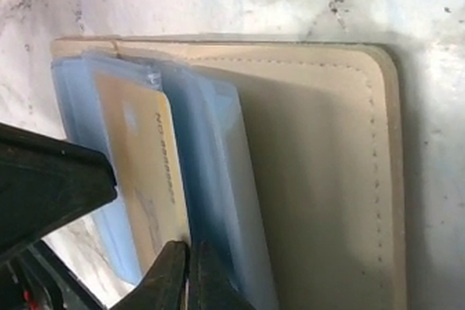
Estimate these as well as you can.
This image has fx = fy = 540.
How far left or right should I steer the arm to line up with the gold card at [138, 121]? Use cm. left by 1.5
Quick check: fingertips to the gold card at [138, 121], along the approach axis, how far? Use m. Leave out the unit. 0.027
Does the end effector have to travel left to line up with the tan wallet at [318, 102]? No
